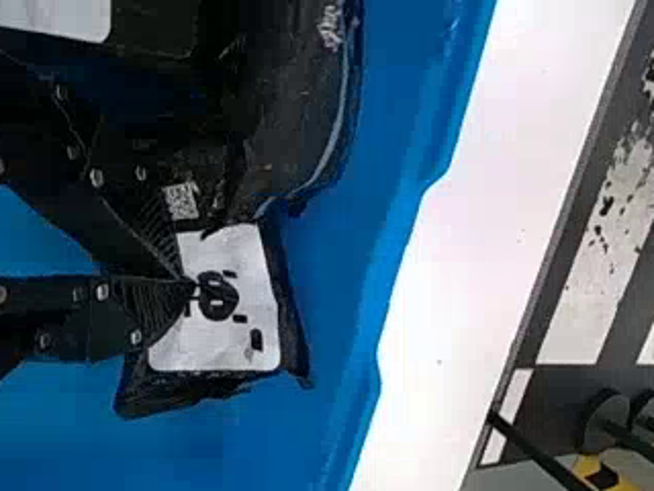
Pixel <37, 449> sits 0.21 m from the camera.
Relative to the camera, pixel <569, 404> sits at a depth of 1.86 m.
Pixel <652, 328> lies at roughly 1.98 m from the camera.
When pixel <442, 303> and pixel <575, 201> are compared by distance to the camera, the closer is pixel <442, 303>.
Going straight from pixel <634, 62> to pixel <575, 201> covers 0.48 m.
As for pixel <634, 62> and pixel <642, 209>, the farther away is pixel <642, 209>.
